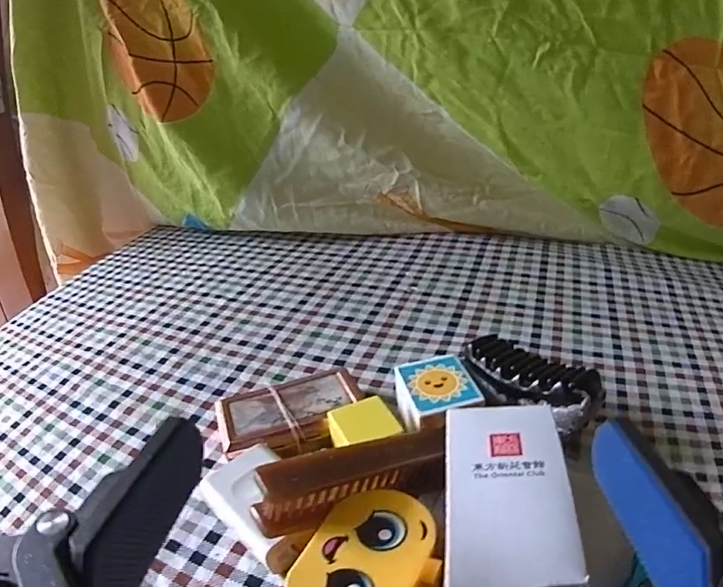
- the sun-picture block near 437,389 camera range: 20.9 cm.
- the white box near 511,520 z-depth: 12.3 cm.
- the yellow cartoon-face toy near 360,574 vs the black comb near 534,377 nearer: The yellow cartoon-face toy.
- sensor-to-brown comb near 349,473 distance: 15.7 cm.
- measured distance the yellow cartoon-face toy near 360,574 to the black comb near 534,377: 11.1 cm.
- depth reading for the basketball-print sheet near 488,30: 31.1 cm.
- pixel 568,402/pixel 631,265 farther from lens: Pixel 631,265.
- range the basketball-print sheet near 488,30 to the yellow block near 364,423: 29.7 cm.
